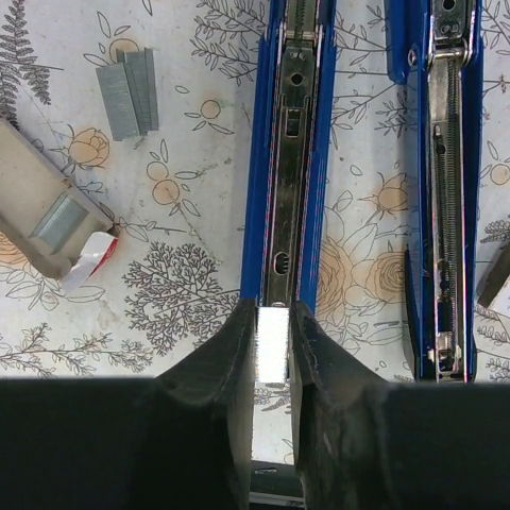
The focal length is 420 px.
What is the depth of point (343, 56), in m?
0.17
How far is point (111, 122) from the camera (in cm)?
18.1
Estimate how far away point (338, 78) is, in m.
0.18
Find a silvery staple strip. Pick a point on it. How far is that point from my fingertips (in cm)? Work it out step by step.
Where the fingertips would meet: pixel (273, 311), depth ≈ 14.9 cm
Silvery staple strip: pixel (65, 215), depth ≈ 19.2 cm
Forward = object depth - fingertip depth = 19.2 - 14.9 = 4.3 cm
Right of the fingertips ≈ -9.7 cm
Down from the fingertips ≈ -3.9 cm
Straight-line distance = √(forward² + right² + down²) = √(4.3² + (-9.7)² + (-3.9)²) = 11.3 cm
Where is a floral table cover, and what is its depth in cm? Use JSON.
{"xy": [22, 57], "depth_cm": 17.7}
